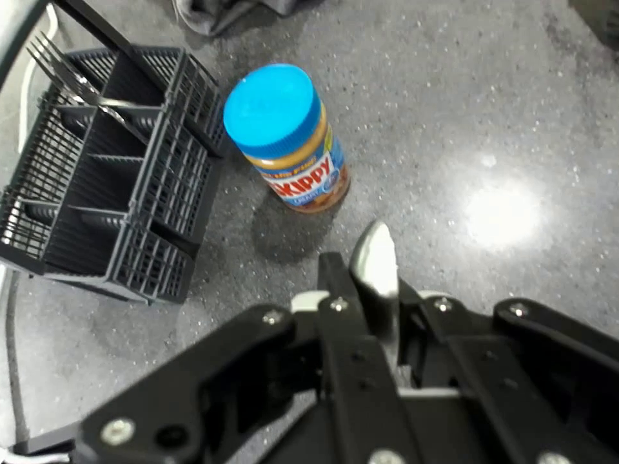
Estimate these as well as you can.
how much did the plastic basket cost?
can't tell from the photo
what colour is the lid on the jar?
bright blue
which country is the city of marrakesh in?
morocco
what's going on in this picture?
a black gripper holds a shiny metal utensil over a speckled grey surface, with a skippy jar and a dark plastic basket with a fork in it nearby.
Does the blue-lidded jar at 271,109 fit in 14 centimetres of space side to side? (yes/no)
yes
